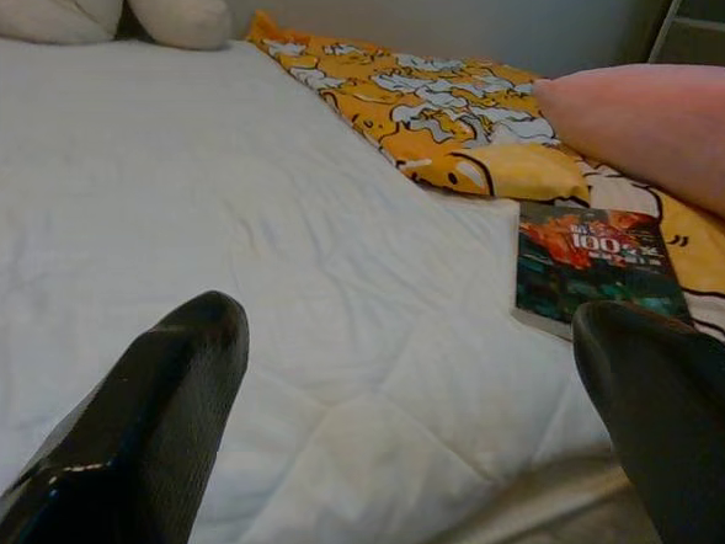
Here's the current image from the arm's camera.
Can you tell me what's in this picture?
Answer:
Two black gripper fingers reach over a bed with a white quilted cover, where a dark book lies beside a yellow-orange cartoon-patterned cloth and a pink cushion-like object.
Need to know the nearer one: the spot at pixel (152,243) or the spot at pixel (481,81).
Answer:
spot at pixel (152,243)
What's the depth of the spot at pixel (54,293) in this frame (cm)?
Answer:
35.6
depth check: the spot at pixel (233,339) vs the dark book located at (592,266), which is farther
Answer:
dark book located at (592,266)
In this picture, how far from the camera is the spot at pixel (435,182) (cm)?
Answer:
59.6
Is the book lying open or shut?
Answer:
It's shut.
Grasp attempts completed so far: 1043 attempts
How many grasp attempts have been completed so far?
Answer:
1043 attempts.
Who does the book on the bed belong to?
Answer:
I can't tell from the photo who owns the book.
